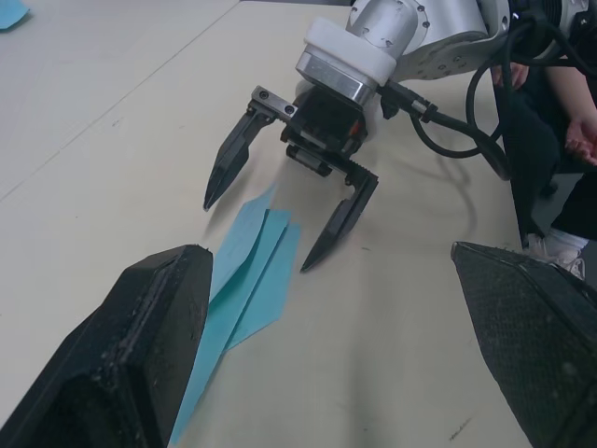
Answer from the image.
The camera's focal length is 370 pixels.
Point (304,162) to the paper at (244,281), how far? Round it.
0.09 meters
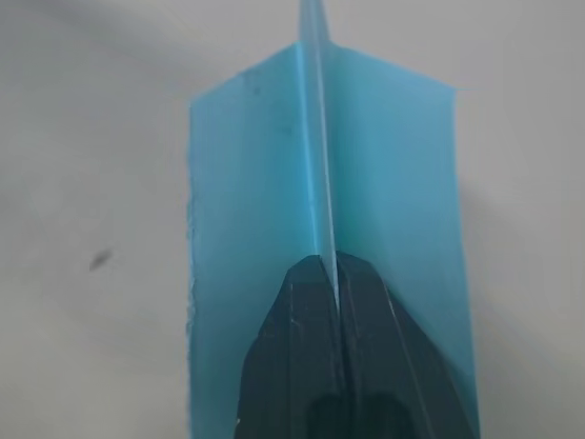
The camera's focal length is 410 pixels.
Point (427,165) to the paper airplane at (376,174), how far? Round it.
0.02 meters
